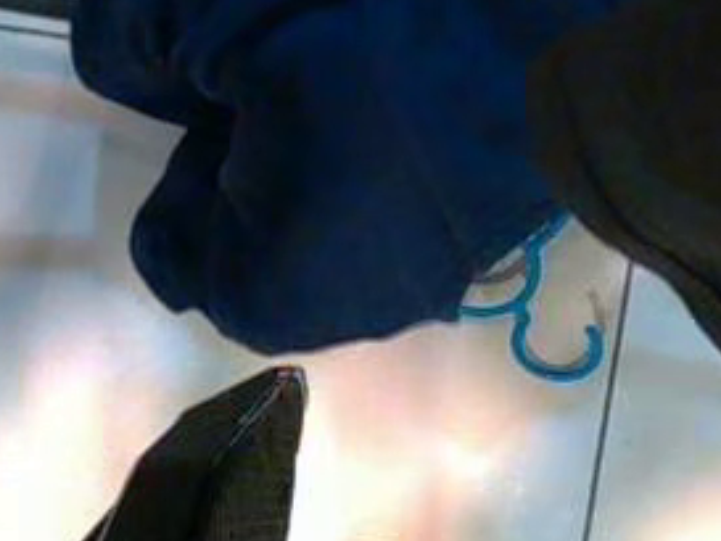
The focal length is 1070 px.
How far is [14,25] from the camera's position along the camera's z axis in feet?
2.462

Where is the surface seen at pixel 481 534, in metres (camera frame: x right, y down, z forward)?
(0.078, 0.165, 0.664)

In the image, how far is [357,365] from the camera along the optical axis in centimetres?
69.8

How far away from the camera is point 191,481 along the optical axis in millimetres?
89

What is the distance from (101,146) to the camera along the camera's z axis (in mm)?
723

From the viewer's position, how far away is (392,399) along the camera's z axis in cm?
69.2

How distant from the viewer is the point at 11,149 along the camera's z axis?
29.45 inches

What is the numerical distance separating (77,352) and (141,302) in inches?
2.11

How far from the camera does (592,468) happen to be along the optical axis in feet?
2.125

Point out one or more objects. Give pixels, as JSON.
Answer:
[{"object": "loose blue hanger hook", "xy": [524, 349]}]

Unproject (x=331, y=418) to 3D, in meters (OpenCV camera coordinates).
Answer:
(-0.016, 0.095, 0.702)

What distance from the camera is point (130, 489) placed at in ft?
0.299
